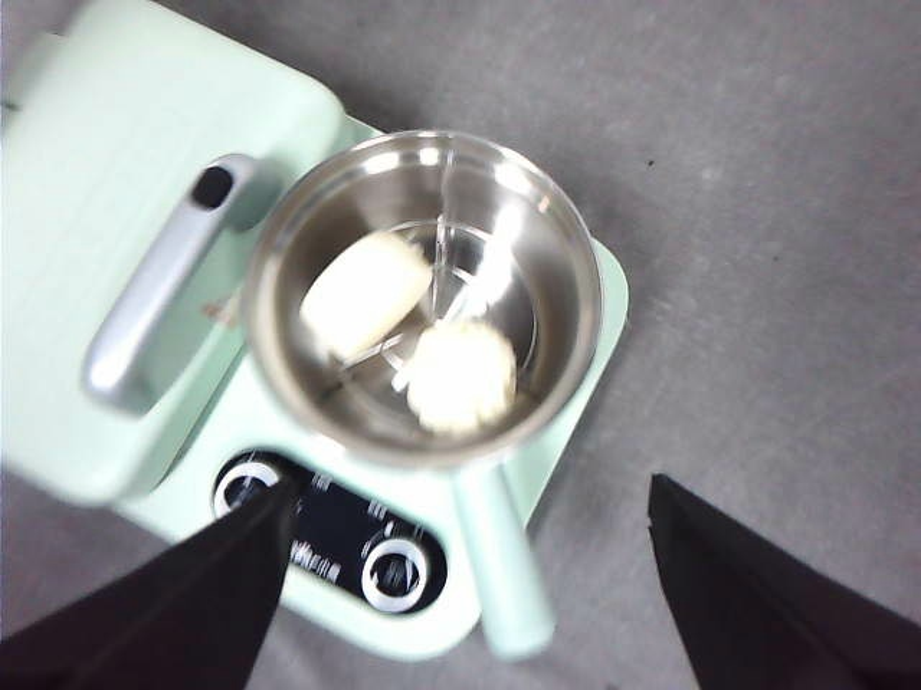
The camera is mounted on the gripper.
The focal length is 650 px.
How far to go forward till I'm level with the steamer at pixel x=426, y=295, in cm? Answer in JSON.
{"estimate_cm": 19.7}

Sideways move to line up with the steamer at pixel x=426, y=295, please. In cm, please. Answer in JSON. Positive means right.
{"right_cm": -2.3}

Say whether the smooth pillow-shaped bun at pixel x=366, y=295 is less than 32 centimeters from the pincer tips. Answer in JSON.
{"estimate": true}

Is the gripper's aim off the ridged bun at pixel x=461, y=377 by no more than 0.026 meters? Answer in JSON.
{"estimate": false}

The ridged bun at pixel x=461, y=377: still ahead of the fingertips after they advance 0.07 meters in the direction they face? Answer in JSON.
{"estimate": true}

